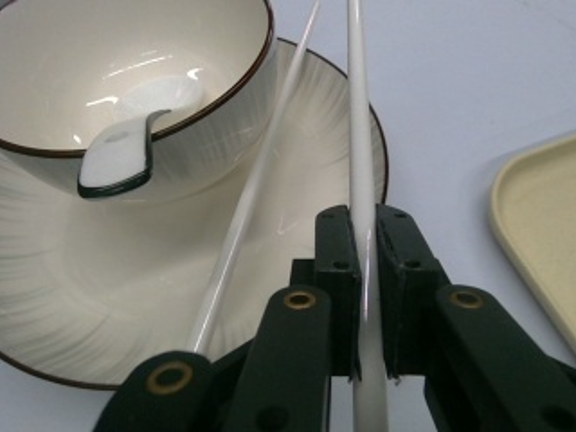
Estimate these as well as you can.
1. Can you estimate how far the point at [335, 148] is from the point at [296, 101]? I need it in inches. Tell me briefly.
roughly 1.4 inches
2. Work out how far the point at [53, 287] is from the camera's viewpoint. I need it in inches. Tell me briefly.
About 6.7 inches from the camera.
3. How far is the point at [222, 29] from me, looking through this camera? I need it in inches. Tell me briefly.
I'd estimate 7.2 inches.
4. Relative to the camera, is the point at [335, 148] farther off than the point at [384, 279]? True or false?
True
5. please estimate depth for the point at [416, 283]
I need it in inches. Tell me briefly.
Maybe 2.9 inches.
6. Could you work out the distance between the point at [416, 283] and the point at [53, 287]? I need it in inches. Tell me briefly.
Around 6.1 inches, point to point.
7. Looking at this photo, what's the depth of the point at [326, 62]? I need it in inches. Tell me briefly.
7.7 inches from the camera.
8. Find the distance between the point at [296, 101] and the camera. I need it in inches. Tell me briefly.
It's roughly 8.0 inches from the lens.
